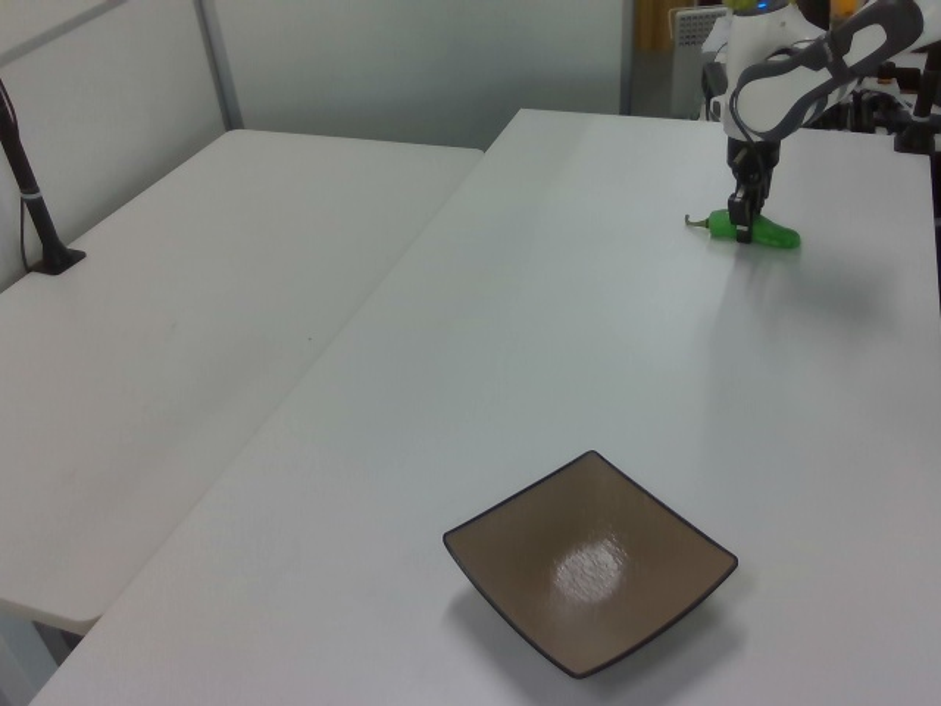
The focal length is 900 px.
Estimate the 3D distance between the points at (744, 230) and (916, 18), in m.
0.456
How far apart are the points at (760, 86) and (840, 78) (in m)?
0.099
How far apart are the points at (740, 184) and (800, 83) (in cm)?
26.3
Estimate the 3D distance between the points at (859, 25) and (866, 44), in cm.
2.3
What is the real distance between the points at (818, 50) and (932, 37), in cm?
12.1
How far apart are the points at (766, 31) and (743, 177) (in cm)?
22.0
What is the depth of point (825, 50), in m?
1.055
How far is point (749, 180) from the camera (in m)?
1.332
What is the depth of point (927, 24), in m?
0.983
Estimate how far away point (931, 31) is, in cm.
98.8
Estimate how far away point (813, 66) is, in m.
1.072
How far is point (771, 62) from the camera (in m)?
1.141
